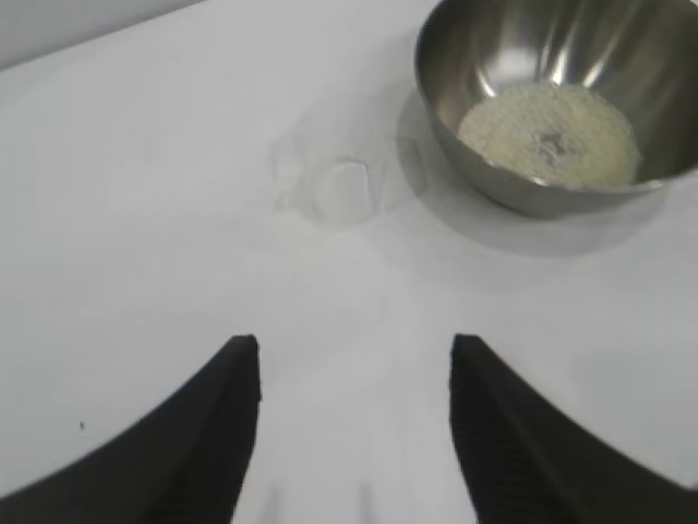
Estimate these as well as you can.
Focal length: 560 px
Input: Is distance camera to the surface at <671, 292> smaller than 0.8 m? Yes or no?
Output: yes
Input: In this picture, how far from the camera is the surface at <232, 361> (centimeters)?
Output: 10.4 cm
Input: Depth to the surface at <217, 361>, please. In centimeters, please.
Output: 10.5 cm
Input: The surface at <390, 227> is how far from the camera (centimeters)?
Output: 42.4 cm
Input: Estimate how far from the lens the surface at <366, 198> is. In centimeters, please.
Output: 43.8 cm
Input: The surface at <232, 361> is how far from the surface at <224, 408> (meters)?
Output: 0.012 m
